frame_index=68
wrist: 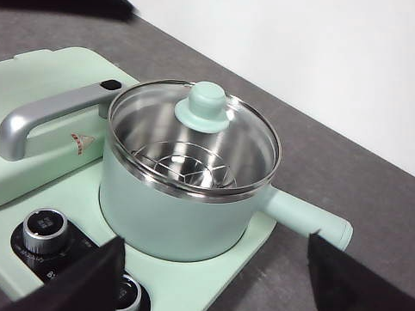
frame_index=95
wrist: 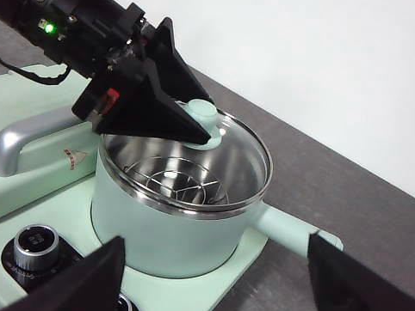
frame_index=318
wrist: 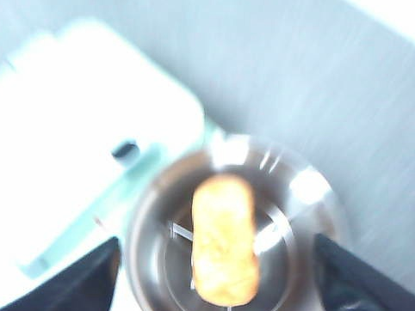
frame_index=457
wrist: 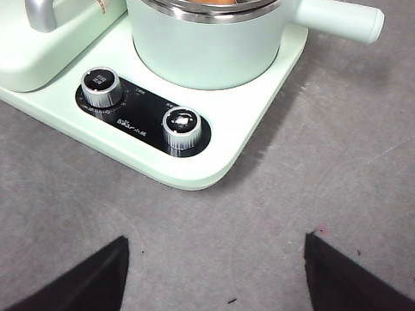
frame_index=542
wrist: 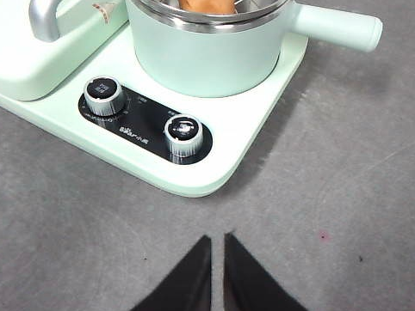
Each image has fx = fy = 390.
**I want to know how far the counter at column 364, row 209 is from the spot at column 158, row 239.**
approximately 201 mm

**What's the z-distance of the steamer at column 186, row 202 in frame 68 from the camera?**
approximately 295 mm

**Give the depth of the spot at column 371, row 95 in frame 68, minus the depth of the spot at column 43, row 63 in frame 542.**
303 mm

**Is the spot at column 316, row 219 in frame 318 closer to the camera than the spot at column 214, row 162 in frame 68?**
yes

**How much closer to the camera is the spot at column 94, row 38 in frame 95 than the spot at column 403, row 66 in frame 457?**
212 mm

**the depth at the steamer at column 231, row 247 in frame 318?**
approximately 270 mm

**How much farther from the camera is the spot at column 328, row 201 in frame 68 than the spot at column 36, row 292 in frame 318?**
462 mm

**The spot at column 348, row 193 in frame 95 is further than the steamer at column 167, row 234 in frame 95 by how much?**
approximately 310 mm

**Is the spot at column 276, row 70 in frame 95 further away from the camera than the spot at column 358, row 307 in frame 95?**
yes

